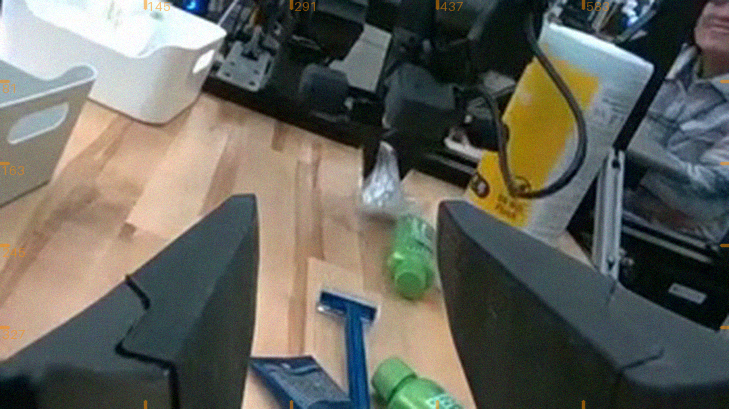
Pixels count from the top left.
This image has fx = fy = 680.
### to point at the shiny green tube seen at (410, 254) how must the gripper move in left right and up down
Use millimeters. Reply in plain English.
82 mm to the right and 227 mm down in the gripper's frame.

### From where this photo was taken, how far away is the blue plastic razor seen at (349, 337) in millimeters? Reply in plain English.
The depth is 424 mm.

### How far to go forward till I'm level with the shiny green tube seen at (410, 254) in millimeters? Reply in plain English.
It's 352 mm.

